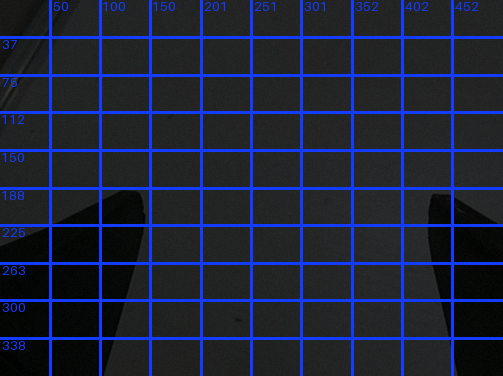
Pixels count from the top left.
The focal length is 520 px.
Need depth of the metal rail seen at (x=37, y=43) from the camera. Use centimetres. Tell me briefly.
It's roughly 44.2 centimetres from the lens.
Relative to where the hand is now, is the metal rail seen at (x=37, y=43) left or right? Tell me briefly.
From what I can see, left.
